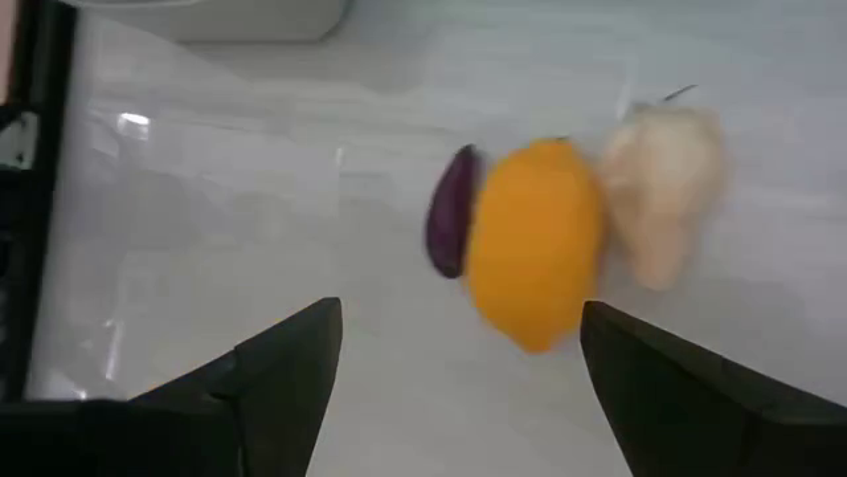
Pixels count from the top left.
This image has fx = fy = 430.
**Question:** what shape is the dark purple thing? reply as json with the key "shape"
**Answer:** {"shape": "elongated oval"}

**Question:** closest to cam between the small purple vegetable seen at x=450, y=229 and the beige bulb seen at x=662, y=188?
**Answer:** beige bulb

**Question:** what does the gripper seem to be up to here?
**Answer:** it looks like it's reaching in to pick up one of the items in front of it.

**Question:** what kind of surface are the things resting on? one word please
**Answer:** table

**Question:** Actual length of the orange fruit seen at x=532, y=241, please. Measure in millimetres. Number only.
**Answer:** 77

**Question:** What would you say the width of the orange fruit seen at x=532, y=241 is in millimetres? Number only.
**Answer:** 46

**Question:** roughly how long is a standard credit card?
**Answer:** a standard credit card is about 8.6 cm long.

